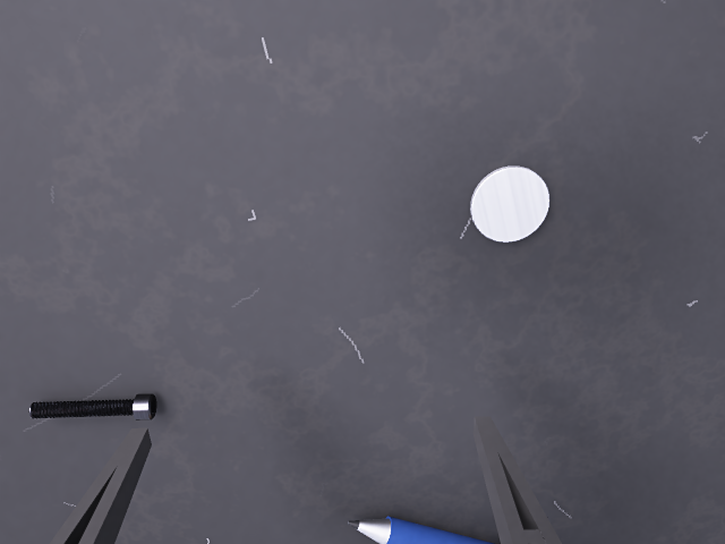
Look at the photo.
The vector from the bolt at [97, 408] to the surface at [711, 442] has a length of 202 mm.
The camera's distance to the coin at [510, 204] comes out to 159 mm.
The camera is separated from the surface at [360, 477] by 201 mm.
The bolt at [97, 408] is at a depth of 176 mm.
From the lens, the surface at [51, 367] is about 175 mm away.
distance from the surface at [360, 477] to the surface at [51, 367] is roughly 104 mm
